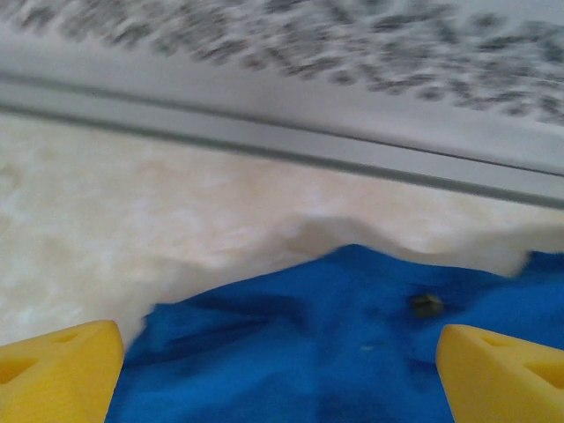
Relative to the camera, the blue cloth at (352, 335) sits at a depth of 206 mm.
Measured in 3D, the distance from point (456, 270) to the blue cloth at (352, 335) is 87 mm.
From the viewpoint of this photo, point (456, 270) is 231 mm away.
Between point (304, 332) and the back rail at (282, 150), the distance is 129 mm.
